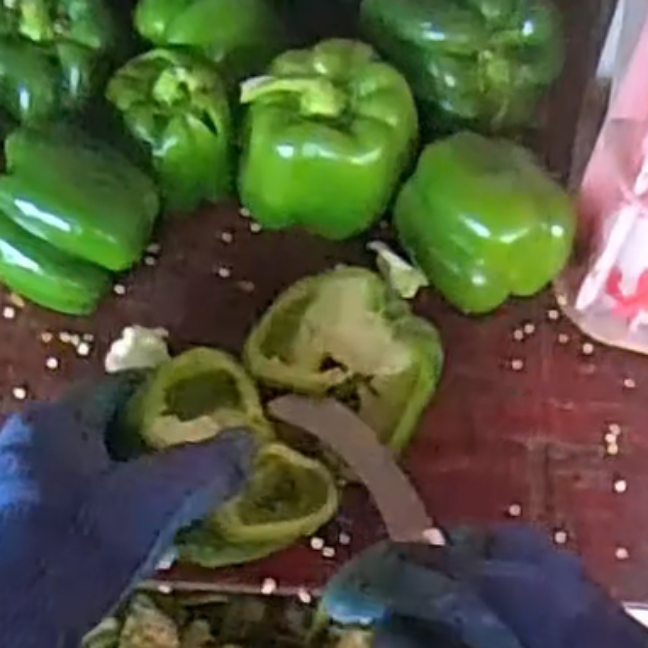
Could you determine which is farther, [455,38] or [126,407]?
[455,38]

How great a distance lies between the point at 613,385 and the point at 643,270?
6.0cm

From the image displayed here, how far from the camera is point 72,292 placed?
1.629 feet

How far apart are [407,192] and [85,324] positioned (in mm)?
162

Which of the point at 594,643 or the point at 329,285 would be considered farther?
the point at 329,285

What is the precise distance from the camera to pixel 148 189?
505 mm

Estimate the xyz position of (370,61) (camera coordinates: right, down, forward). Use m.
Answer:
(0.021, -0.116, 0.518)

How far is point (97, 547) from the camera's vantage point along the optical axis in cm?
37.4

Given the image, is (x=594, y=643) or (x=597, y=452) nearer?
(x=594, y=643)

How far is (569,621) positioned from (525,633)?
0.016 meters

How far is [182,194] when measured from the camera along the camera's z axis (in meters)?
0.531

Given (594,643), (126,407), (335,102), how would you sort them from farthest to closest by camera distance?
(335,102) > (126,407) > (594,643)

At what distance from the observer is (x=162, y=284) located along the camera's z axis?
549 millimetres

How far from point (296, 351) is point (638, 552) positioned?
171 millimetres

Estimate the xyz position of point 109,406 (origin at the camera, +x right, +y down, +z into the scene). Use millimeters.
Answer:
(-85, 33, 450)

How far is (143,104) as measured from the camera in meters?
0.514

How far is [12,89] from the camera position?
1.723 ft

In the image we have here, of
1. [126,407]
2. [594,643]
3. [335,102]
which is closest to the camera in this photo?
[594,643]

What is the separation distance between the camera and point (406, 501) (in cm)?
45.5

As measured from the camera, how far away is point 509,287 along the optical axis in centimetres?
51.6

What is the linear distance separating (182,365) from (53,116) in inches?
5.37

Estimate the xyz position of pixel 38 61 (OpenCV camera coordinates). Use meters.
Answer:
(-0.131, -0.120, 0.530)

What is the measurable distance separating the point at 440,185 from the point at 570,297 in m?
0.081
